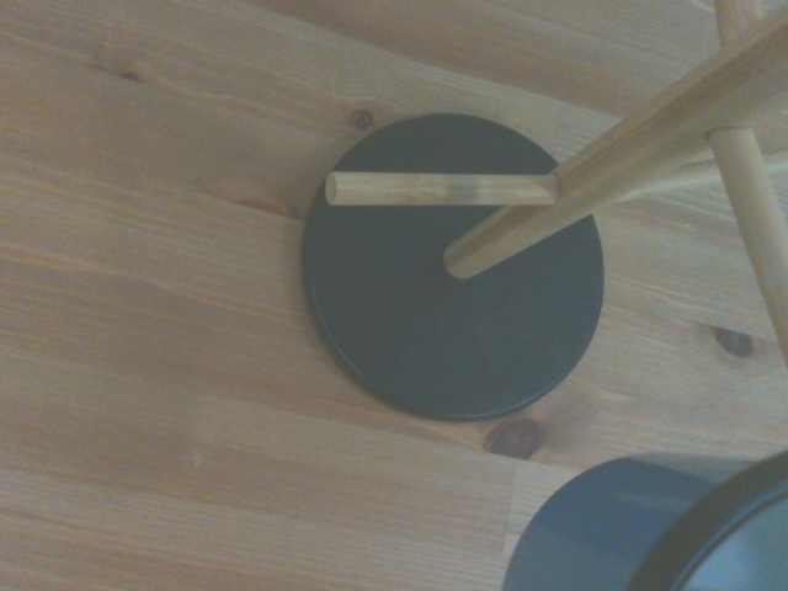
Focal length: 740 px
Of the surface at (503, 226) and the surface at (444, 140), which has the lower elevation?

surface at (444, 140)

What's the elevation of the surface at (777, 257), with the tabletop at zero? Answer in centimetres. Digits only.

21.5

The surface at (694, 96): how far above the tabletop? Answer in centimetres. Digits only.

21.1

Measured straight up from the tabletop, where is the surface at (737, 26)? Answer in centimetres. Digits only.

21.9

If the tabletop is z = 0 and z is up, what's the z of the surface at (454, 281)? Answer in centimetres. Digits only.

1.5

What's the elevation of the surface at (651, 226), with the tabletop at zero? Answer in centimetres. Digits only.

0.0

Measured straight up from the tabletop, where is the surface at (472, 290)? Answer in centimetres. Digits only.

1.5

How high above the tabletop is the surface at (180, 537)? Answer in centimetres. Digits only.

0.0

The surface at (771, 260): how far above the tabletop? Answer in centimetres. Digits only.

21.4

